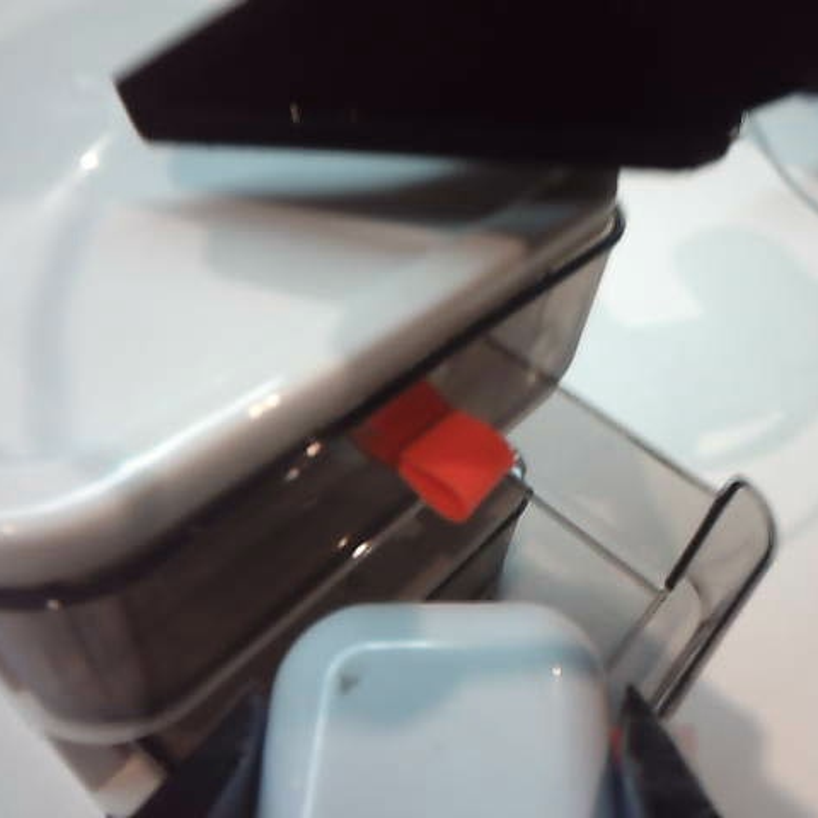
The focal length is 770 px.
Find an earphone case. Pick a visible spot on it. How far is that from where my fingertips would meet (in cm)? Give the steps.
Where the fingertips would meet: at (446, 721), depth ≈ 9.5 cm
Earphone case: at (435, 714), depth ≈ 8.8 cm
Ahead = object depth − fingertip depth = 8.8 − 9.5 = -0.7 cm
Right of the fingertips ≈ -0.1 cm
Down from the fingertips ≈ -0.4 cm
Distance = √(ahead² + right² + down²) = √((-0.7)² + (-0.1)² + (-0.4)²) = 0.8 cm
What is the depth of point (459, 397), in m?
0.143
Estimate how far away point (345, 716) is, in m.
0.087
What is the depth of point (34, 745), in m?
0.203
